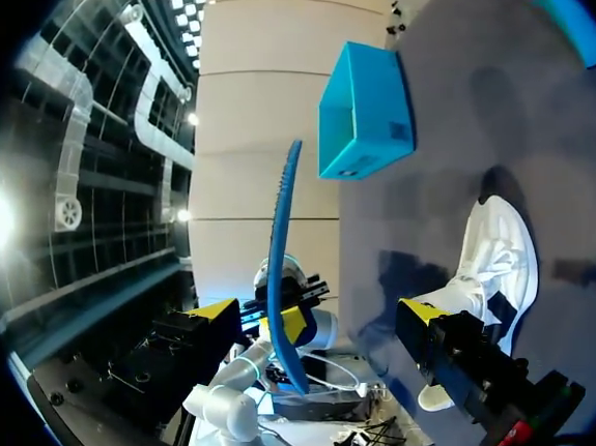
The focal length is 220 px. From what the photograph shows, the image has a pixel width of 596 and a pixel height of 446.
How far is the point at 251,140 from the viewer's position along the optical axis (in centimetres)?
186.1

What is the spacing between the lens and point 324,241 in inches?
78.55

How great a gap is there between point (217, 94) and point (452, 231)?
2.162 m

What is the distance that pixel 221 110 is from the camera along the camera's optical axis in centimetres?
177.1

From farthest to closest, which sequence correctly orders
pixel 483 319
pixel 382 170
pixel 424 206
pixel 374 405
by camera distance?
pixel 374 405 > pixel 382 170 > pixel 424 206 > pixel 483 319

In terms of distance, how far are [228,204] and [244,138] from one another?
2.033 feet

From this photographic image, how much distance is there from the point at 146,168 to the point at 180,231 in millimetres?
2084

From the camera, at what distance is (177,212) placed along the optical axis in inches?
221.87

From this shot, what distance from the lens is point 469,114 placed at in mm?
235

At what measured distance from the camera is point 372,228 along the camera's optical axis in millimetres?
640

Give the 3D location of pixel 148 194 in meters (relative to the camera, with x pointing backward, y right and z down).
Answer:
(-4.704, -3.927, -0.746)

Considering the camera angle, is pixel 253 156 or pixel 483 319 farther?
pixel 253 156

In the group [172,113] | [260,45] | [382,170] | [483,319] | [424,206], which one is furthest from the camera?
[172,113]

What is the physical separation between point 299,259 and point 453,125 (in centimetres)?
180.0

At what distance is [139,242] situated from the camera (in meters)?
4.494

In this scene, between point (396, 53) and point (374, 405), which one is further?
point (374, 405)

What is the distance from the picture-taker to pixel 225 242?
1.920 meters

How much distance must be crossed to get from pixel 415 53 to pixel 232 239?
1886mm

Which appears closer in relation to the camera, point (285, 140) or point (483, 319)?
point (483, 319)

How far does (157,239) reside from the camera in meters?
5.192

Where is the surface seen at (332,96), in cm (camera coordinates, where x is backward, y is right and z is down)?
(-65.9, 10.9, -43.9)

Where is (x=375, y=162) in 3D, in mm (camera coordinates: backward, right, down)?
(-523, 199, -157)

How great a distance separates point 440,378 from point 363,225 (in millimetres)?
680
